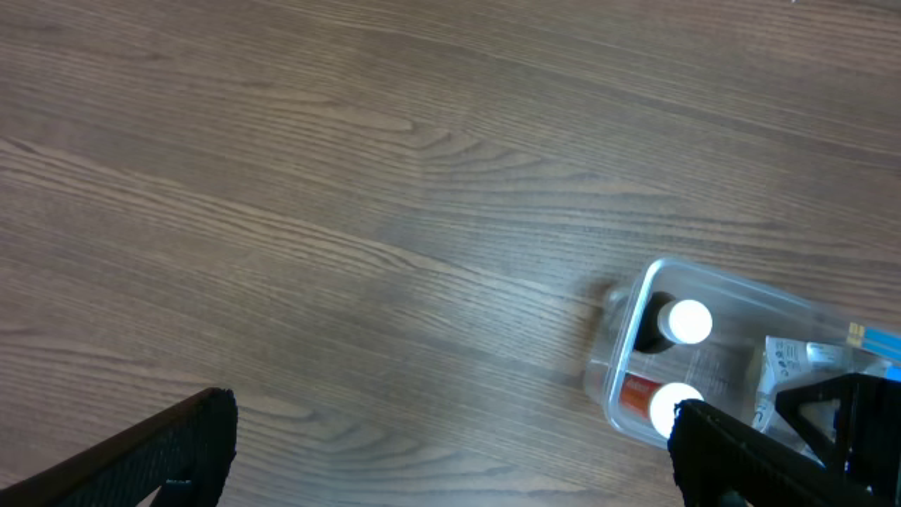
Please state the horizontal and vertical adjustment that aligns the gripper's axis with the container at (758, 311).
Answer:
Right by 28.7 cm; down by 16.4 cm
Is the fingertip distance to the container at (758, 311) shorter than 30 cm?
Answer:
Nope
